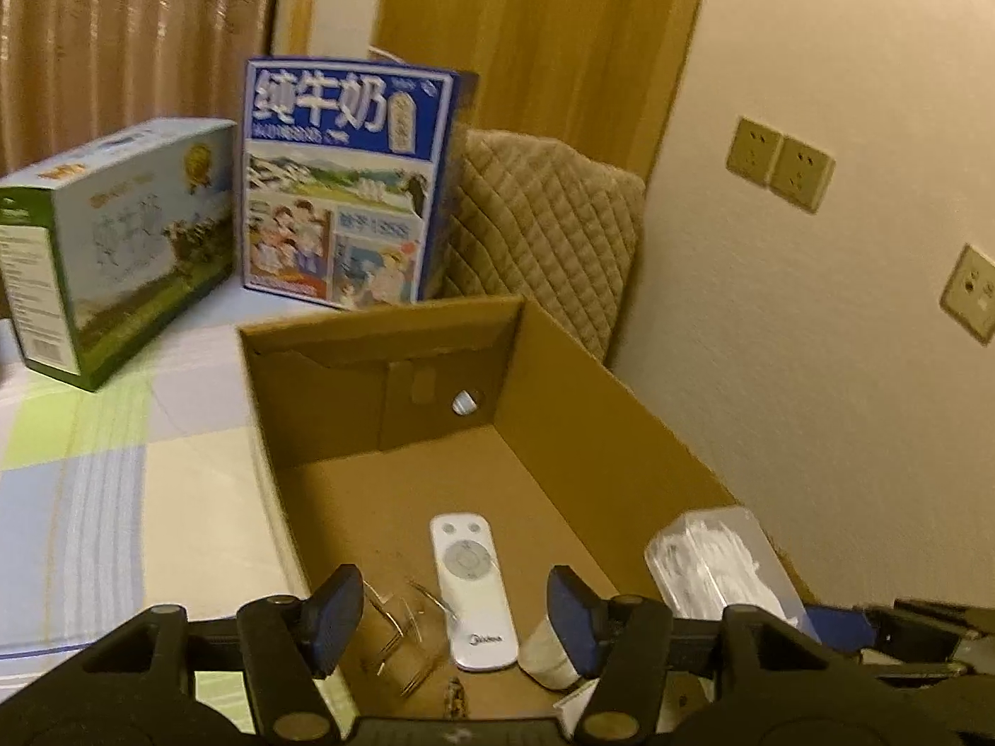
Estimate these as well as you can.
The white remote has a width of 0.040 m.
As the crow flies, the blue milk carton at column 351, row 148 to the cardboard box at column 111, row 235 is 0.243 m.
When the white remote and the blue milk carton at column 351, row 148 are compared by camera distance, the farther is the blue milk carton.
